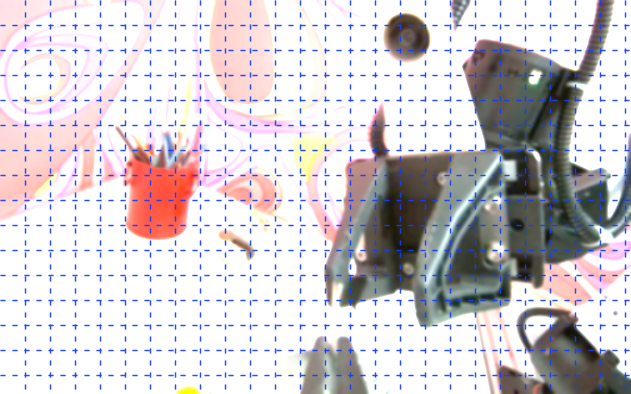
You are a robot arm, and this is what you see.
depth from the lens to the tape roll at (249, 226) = 63.1cm
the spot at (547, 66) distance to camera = 19.8cm
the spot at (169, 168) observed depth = 51.4cm
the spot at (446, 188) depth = 13.7cm
